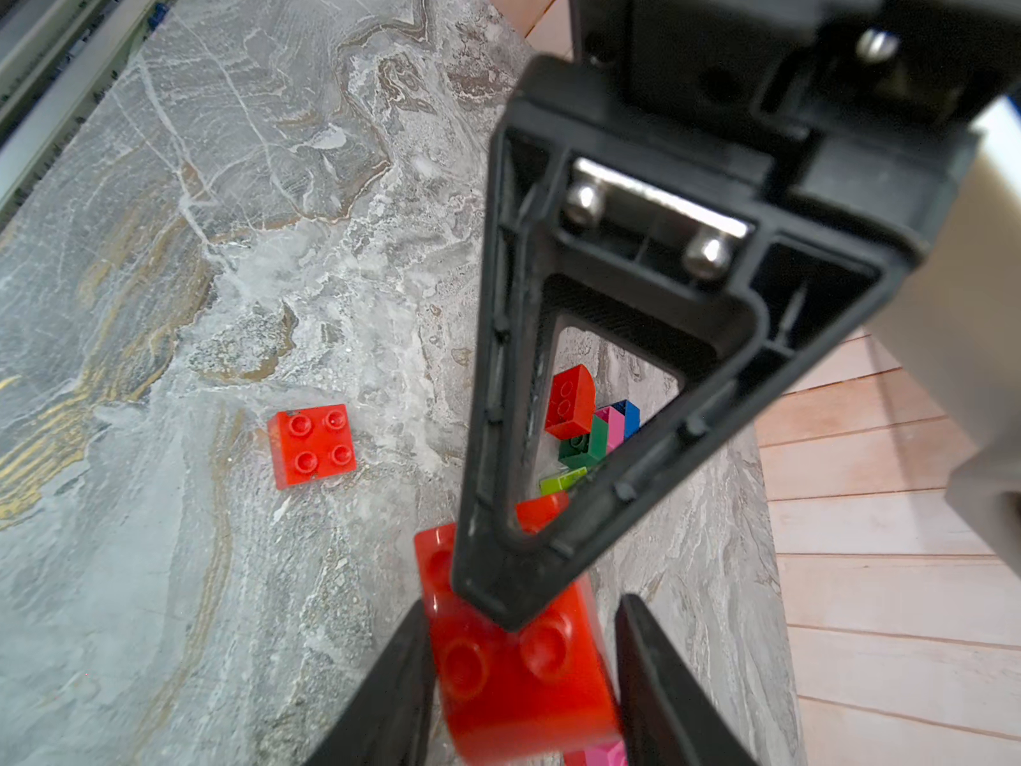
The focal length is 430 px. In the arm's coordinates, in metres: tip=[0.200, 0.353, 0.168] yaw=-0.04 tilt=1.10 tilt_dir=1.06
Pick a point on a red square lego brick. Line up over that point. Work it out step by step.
Red square lego brick: at (310, 435)
Going straight down, the gripper lands at: (534, 622)
Offset right in the image ≈ -0.023 m
Offset up in the image ≈ 0.068 m
Image right, in the arm's axes = (cos(yaw), sin(yaw)) = (cos(-0.04), sin(-0.04)) = (0.999, -0.040)
Image up, in the arm's axes = (-sin(yaw), cos(yaw)) = (0.040, 0.999)
Move = offset right · image right + offset up · image up = -0.023 · (0.999, -0.040) + 0.068 · (0.040, 0.999) = (-0.020, 0.069) m
New position = tip + move = (0.200, 0.353) + (-0.020, 0.069) = (0.180, 0.422) m
Length of the move = √((-0.020)² + 0.069²) = 0.072 m
Lined up to begin with (within 0.02 m)? 0.072 ≥ 0.02, so no
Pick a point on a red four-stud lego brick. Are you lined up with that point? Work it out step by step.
Red four-stud lego brick: at (527, 700)
Going straight down, the gripper lands at: (534, 622)
Offset right in the image ≈ -0.007 m
Offset up in the image ≈ -0.012 m
Image right, in the arm's axes = (cos(yaw), sin(yaw)) = (cos(-0.04), sin(-0.04)) = (0.999, -0.040)
Image up, in the arm's axes = (-sin(yaw), cos(yaw)) = (0.040, 0.999)
Move = offset right · image right + offset up · image up = -0.007 · (0.999, -0.040) + (-0.012) · (0.040, 0.999) = (-0.007, -0.012) m
New position = tip + move = (0.200, 0.353) + (-0.007, -0.012) = (0.193, 0.341) m
Length of the move = √((-0.007)² + (-0.012)²) = 0.014 m
Lined up (within 0.02 m)? 0.014 < 0.02, so yes
